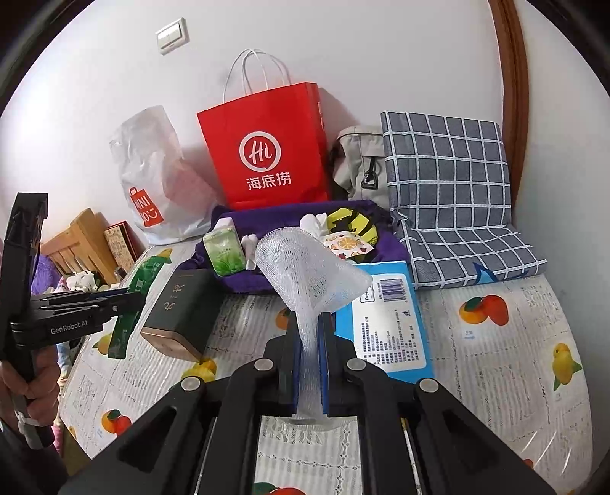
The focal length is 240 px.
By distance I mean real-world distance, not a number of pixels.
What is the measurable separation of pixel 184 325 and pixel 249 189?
0.323 meters

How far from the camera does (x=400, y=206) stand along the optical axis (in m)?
0.368

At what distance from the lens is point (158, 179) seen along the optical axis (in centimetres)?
38.2

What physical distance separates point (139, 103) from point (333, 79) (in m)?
0.536

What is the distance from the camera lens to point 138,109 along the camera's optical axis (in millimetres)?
431

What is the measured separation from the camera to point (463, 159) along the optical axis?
327 mm

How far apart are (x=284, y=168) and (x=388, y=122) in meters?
0.216

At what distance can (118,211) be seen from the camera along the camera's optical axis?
0.680 m

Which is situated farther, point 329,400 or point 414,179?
point 414,179

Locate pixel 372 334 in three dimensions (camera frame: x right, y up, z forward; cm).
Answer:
(5.9, -7.1, 20.6)

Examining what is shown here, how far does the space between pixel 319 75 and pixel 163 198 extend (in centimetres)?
42.0

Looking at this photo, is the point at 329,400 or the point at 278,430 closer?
the point at 329,400

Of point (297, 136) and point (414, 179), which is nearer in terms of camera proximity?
point (414, 179)

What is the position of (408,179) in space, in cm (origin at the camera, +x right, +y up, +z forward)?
(16.2, 13.1, 34.7)

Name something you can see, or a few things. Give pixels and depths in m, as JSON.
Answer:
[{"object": "blue rectangular tissue pack", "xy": [385, 324], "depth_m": 0.212}]

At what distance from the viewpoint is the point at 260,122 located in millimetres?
376

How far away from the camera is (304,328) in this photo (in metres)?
0.117

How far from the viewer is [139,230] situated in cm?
73.8
